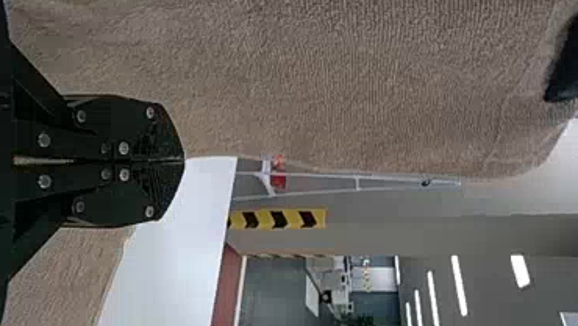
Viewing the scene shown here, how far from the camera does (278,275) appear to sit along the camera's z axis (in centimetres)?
437.2

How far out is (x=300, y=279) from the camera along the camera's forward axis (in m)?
5.901

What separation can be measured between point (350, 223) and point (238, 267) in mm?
1245

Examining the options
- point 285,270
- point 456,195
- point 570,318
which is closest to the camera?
point 456,195

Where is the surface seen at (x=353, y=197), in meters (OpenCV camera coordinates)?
(0.415, 0.219, 2.164)

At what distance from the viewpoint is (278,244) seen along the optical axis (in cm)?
257.0

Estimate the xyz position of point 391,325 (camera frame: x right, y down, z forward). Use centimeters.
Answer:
(384.0, 609.5, 1262.4)

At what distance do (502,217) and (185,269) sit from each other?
2066 millimetres

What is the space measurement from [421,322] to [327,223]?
8625 millimetres

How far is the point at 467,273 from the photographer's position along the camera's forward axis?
17.544 feet

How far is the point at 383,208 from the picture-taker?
2.093 meters

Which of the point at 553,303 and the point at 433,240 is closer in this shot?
the point at 433,240

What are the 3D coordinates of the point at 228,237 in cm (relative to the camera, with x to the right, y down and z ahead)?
(-44.2, 55.3, 251.9)

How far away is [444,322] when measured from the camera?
6.913 metres

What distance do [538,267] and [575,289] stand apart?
0.578 m

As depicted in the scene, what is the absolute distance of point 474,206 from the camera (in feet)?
6.487

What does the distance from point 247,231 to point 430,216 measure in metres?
1.206

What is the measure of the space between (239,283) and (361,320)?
11.491 m

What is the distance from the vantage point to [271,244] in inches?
101.64

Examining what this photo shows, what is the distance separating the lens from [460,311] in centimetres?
576.6

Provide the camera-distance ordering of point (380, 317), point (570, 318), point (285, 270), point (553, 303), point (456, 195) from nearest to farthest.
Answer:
point (456, 195)
point (570, 318)
point (553, 303)
point (285, 270)
point (380, 317)

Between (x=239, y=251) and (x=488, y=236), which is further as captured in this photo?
(x=239, y=251)

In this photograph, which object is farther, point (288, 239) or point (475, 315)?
point (475, 315)
